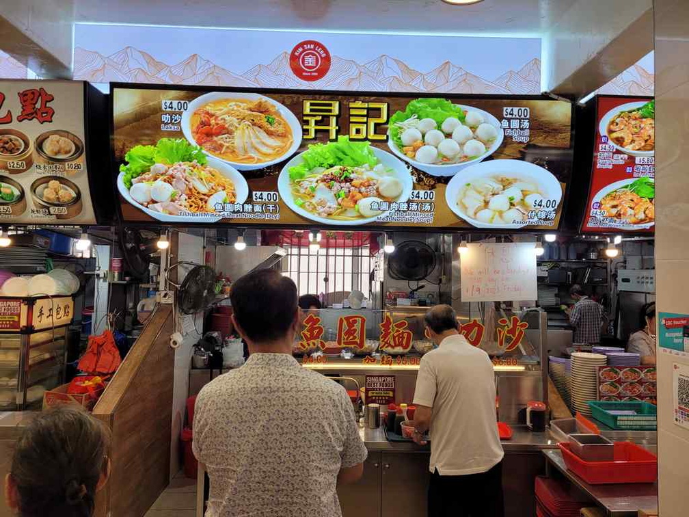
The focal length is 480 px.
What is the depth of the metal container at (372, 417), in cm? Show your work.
Edges: (372, 403), (372, 429)
Actual span ≈ 21.8 cm
Span in pixels = 429 − 403 = 26 px
Distance from the camera = focal length × actual span ÷ span in pixels = 480 × 21.8 ÷ 26 = 402.5 cm
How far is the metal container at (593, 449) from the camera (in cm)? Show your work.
Edges: (568, 446), (613, 446)
Actual span ≈ 29.3 cm
Span in pixels = 613 − 568 = 45 px
Distance from the camera = focal length × actual span ÷ span in pixels = 480 × 29.3 ÷ 45 = 312.5 cm
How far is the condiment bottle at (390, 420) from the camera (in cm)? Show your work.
Edges: (392, 404), (389, 432)
Actual span ≈ 23.6 cm
Span in pixels = √((392 − 389)² + (432 − 404)²) = 28 px
Distance from the camera = focal length × actual span ÷ span in pixels = 480 × 23.6 ÷ 28 = 404.6 cm
